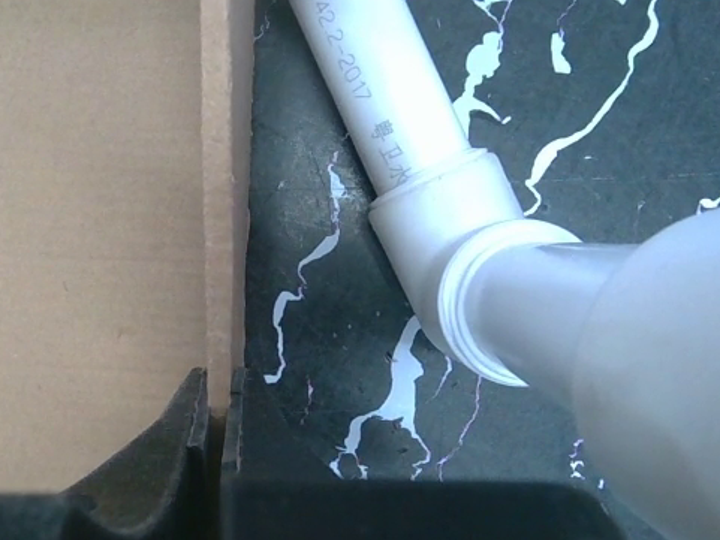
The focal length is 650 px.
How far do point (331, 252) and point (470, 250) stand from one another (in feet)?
0.18

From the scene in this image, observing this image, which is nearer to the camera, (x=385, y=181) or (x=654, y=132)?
(x=385, y=181)

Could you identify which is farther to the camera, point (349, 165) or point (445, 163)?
point (349, 165)

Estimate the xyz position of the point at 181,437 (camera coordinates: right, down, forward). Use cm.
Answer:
(-2.5, 2.4, 8.9)

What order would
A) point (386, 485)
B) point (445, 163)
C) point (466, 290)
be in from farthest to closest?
point (445, 163) > point (466, 290) > point (386, 485)

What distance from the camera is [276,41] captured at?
0.18 meters

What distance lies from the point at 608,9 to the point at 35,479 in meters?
0.20

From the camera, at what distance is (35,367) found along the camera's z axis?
0.17 m

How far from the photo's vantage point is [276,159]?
7.09 inches

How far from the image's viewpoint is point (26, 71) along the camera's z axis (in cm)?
15.8

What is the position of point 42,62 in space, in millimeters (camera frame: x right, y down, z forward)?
(-82, -54, 158)

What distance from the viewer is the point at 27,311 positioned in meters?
0.17

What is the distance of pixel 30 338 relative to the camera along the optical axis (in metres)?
0.17

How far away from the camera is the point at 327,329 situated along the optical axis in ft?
0.60

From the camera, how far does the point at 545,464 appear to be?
0.19 metres

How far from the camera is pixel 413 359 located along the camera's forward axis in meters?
0.18

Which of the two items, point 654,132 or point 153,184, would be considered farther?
point 654,132

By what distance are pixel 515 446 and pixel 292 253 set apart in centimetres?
8.2

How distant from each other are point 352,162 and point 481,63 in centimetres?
4.3

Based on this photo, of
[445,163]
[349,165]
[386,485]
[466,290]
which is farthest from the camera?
[349,165]

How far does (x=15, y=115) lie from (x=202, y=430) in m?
0.11

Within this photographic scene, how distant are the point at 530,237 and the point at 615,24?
0.274ft

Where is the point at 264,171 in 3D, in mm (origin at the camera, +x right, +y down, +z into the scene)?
(-27, -27, 180)
